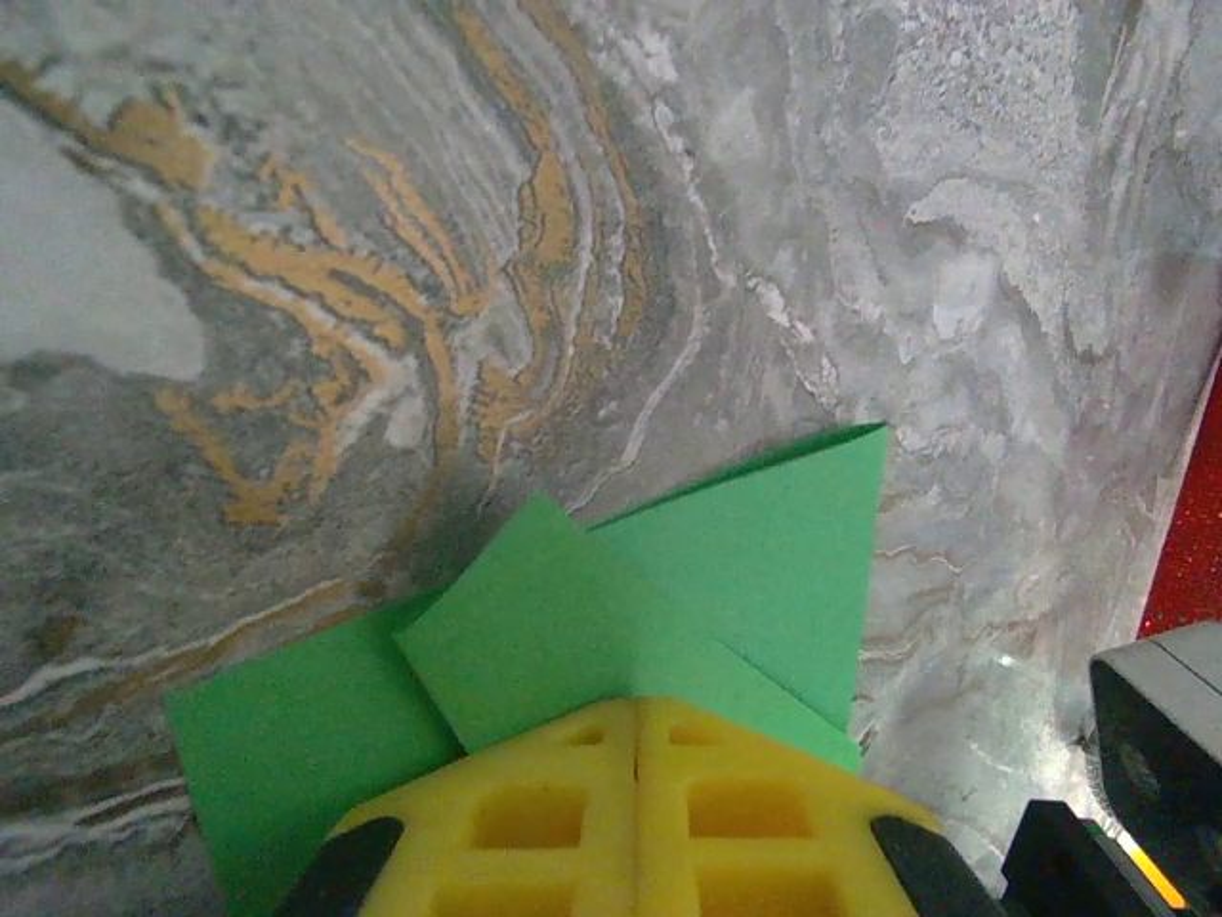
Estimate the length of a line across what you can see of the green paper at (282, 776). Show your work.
Real span ≈ 2.1 cm
Opposite edges: (195, 809), (440, 717)
Span in the image = √((440 - 195)² + (809 - 717)²) = 262 px
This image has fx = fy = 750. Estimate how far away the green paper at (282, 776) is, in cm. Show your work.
Distance = focal length · real span / span in the image = 750 · 2.1 / 262 = 6.0 cm
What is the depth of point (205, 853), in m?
0.061
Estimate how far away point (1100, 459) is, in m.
0.220
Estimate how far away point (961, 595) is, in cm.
16.7
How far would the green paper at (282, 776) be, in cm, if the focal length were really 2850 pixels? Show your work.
Distance = focal length · real span / span in the image = 2850 · 2.1 / 262 = 22.8 cm
